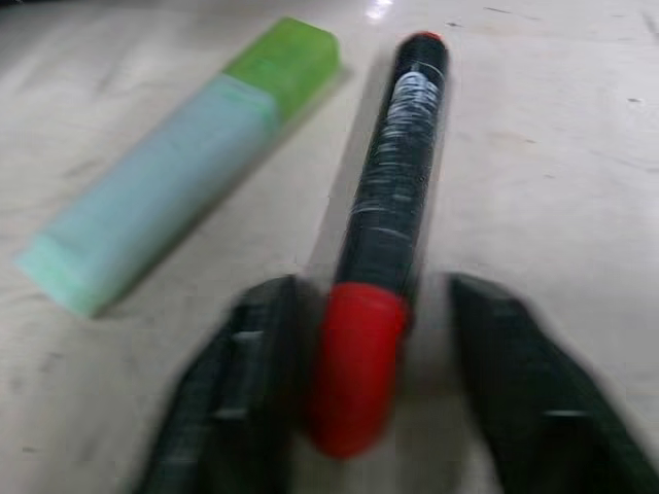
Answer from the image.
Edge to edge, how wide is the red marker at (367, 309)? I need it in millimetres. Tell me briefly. The red marker at (367, 309) measures 17 millimetres across.
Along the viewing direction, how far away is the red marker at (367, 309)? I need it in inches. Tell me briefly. The red marker at (367, 309) has a depth from the camera of 3.3 inches.
